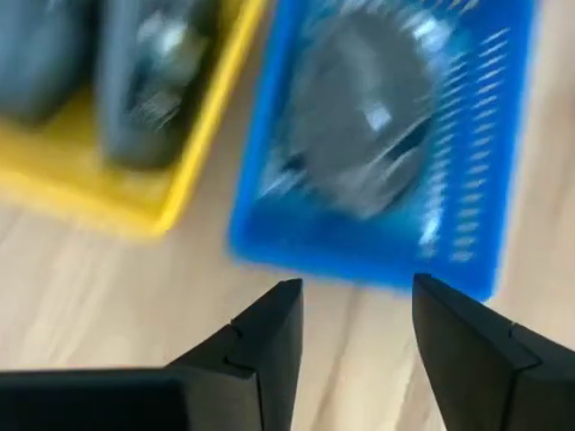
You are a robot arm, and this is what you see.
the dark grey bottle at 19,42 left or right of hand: left
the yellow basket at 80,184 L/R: left
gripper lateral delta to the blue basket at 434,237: 4.9 cm right
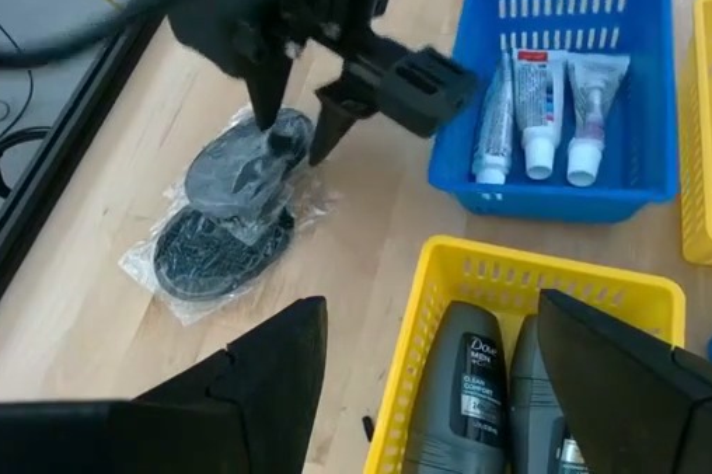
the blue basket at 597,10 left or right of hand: right
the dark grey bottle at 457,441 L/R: right
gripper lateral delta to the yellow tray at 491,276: 4.1 cm right
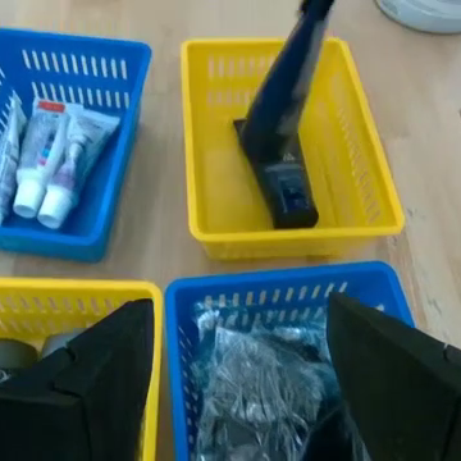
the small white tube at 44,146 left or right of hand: left
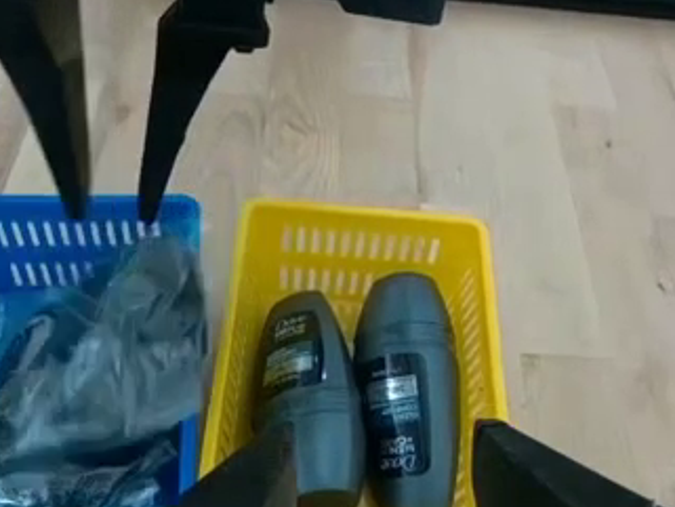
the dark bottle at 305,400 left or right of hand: left
